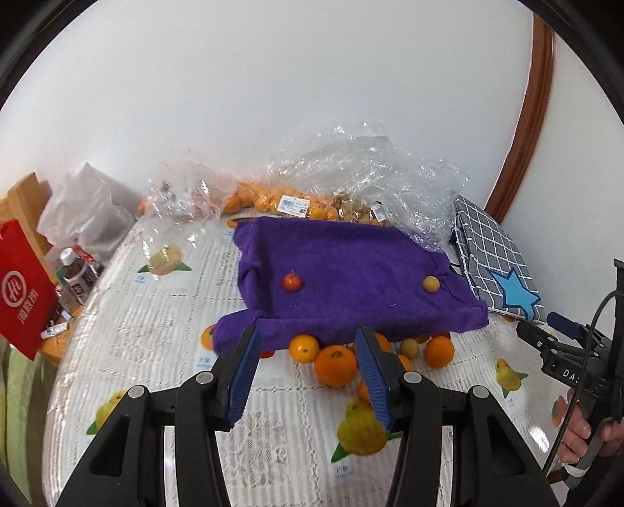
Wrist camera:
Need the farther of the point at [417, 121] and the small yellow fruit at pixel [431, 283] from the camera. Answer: The point at [417, 121] is the more distant one.
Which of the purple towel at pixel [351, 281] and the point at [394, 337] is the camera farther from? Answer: It's the purple towel at pixel [351, 281].
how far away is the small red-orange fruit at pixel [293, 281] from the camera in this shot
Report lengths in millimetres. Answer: The depth is 303 mm.
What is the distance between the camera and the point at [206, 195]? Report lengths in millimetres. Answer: About 369 mm.
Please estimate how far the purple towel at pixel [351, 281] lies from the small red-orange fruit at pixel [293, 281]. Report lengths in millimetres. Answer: Straight line: 91 mm.
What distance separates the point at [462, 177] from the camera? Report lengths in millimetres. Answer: Looks like 346 mm.
